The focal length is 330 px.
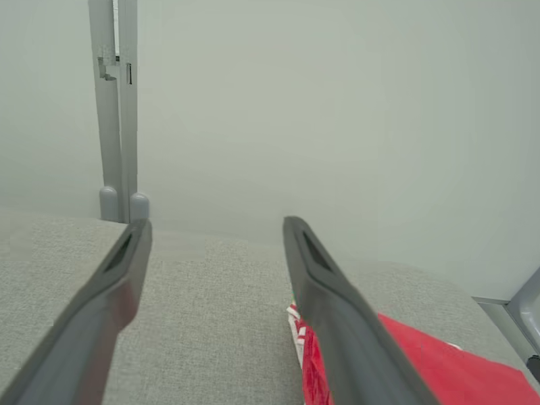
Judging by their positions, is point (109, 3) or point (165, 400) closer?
point (165, 400)

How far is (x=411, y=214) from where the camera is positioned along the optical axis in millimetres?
750

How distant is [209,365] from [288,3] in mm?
509

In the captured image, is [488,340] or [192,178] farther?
[192,178]

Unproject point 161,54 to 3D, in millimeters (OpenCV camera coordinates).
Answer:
(-181, -251, 536)

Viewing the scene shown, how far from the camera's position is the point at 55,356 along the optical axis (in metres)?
0.057

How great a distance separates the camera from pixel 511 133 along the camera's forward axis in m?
0.666

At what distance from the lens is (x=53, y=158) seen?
62.6 centimetres

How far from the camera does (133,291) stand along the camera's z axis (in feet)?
0.270

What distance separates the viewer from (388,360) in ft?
0.223

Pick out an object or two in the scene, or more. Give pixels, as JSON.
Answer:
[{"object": "garment", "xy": [448, 378]}]

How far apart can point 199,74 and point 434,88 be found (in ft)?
1.290

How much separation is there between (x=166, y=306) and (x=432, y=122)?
56.0 cm

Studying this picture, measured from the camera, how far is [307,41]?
550 mm

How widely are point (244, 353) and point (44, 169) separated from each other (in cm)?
60.7

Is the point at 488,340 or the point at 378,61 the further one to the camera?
the point at 378,61

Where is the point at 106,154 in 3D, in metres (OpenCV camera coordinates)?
(-0.331, -0.099, 0.632)

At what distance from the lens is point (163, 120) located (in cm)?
59.7
